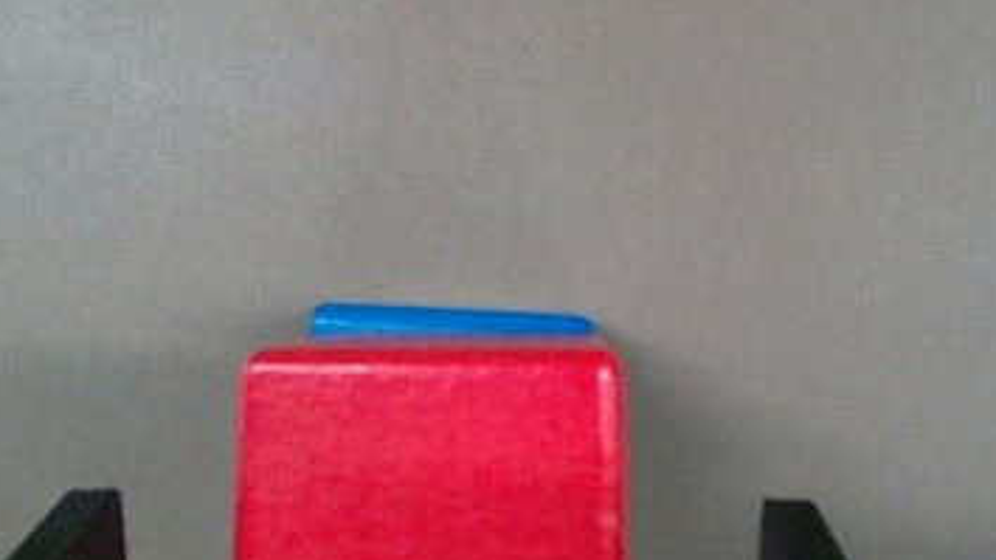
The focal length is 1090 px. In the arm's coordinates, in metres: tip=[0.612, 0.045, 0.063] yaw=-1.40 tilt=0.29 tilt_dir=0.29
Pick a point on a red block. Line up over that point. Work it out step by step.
Red block: pixel (426, 552)
Going straight down, the gripper lands at: (452, 527)
Gap right in the picture ≈ -0.001 m
Gap up in the picture ≈ 0.002 m
Picture right, in the arm's axes = (cos(yaw), sin(yaw)) = (cos(-1.40), sin(-1.40)) = (0.170, -0.985)
Picture up, in the arm's axes = (-sin(yaw), cos(yaw)) = (0.985, 0.170)
Move = gap right × picture right + gap up × picture up = -0.001 × (0.170, -0.985) + 0.002 × (0.985, 0.170) = (0.002, 0.001) m
Goal = tip + move = (0.612, 0.045) + (0.002, 0.001) = (0.614, 0.046) m
Distance to move = √(0.002² + 0.001²) = 0.002 m
Already lined up (within 0.02 m)? 0.002 < 0.02, so yes
